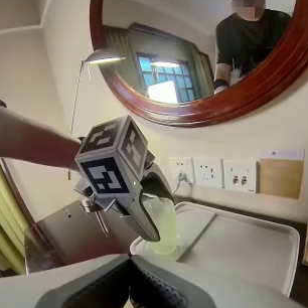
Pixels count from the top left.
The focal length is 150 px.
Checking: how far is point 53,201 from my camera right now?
1056 mm
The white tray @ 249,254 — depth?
239 mm
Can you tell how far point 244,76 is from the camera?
302 mm
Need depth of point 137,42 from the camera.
462 mm
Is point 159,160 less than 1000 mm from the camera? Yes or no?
yes
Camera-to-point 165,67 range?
431 mm
